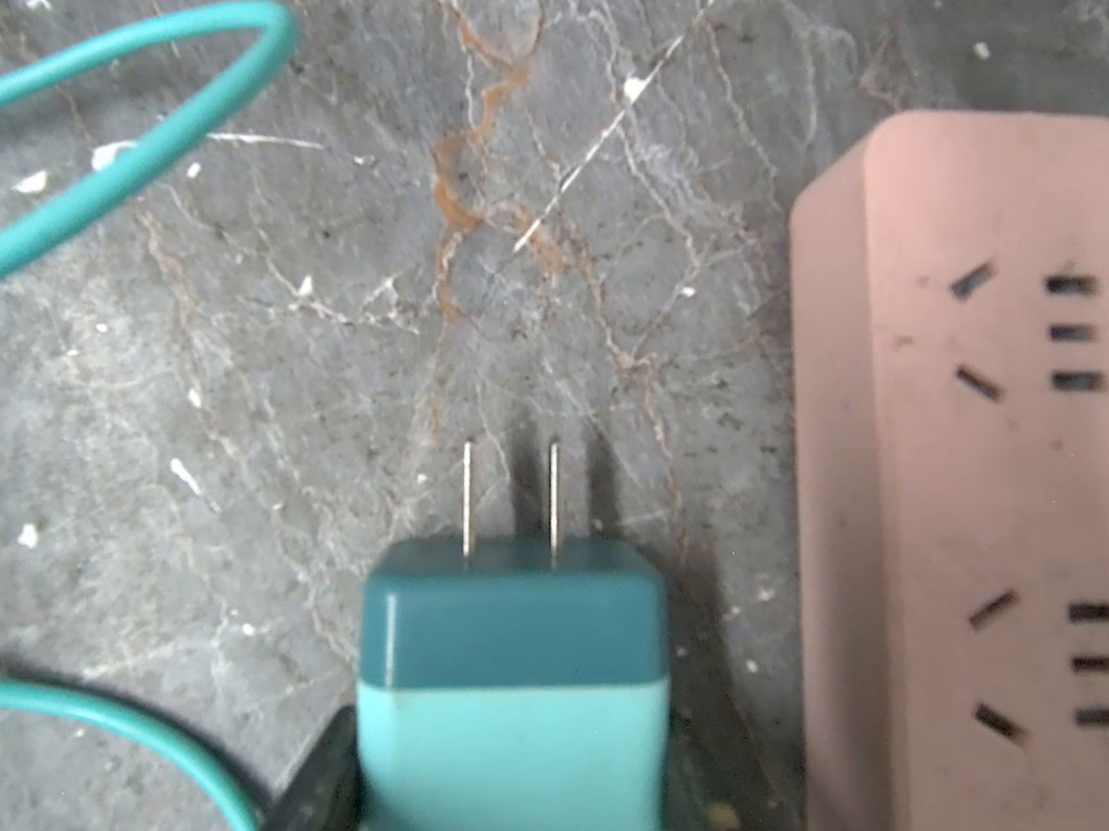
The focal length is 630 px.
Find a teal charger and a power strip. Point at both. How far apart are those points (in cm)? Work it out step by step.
Teal charger: at (514, 635), depth ≈ 7.4 cm
Power strip: at (1004, 713), depth ≈ 8.3 cm
Offset in the image plane ≈ 6.6 cm
Depth offset = 8.3 - 7.4 = 0.9 cm
Distance = sqrt(offset in the image plane^2 + depth offset^2) = sqrt(6.6^2 + 0.9^2) = 6.7 cm
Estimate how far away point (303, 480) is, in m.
0.107
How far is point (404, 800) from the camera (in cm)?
7.3
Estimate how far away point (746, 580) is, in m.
0.110
